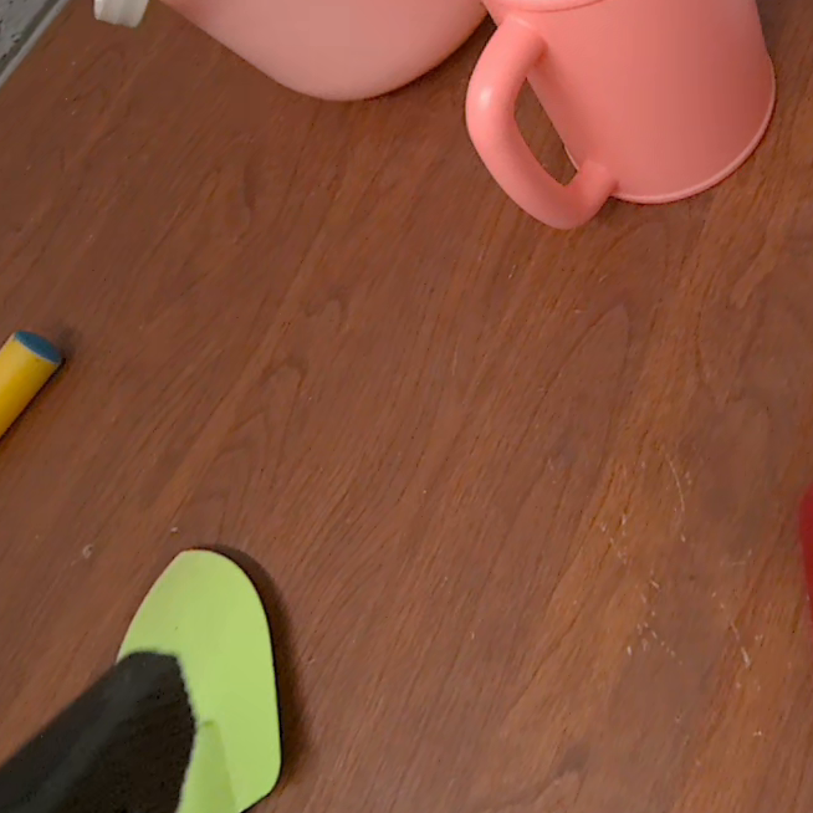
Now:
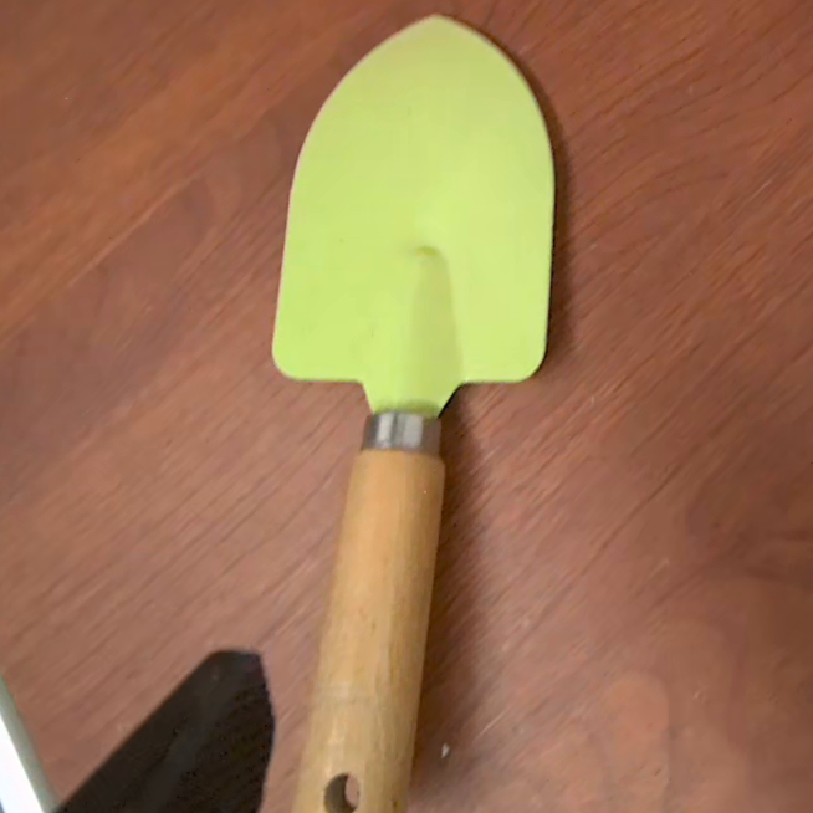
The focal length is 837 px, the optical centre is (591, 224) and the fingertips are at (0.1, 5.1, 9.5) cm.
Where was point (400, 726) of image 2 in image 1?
out of view
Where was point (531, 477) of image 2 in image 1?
out of view
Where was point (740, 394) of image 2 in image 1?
[421, 721]
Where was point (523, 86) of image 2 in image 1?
[244, 575]
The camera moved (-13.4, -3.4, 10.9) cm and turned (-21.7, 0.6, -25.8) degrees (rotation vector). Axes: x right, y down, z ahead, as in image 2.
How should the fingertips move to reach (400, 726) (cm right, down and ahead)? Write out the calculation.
In image 1: out of view, so can't triangulate
Estimated depth ≈ 17.4 cm
Right of the camera ≈ -4.0 cm
Down from the camera ≈ 9.7 cm
From the fingertips = (right, down, depth) - fingertips = (-4.0, 9.7, 17.4) - (0.1, 5.1, 9.5) = (-4.1, 4.6, 7.9) cm
Between the fingers? no
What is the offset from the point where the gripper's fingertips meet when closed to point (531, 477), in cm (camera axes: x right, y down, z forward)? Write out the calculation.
In image 1: out of view, so can't triangulate
Estimated depth ≈ 20.6 cm
Right of the camera ≈ -1.5 cm
Down from the camera ≈ 5.8 cm
From the fingertips = (right, down, depth) - fingertips = (-1.5, 5.8, 20.6) - (0.1, 5.1, 9.5) = (-1.6, 0.7, 11.1) cm
Between the fingers? no
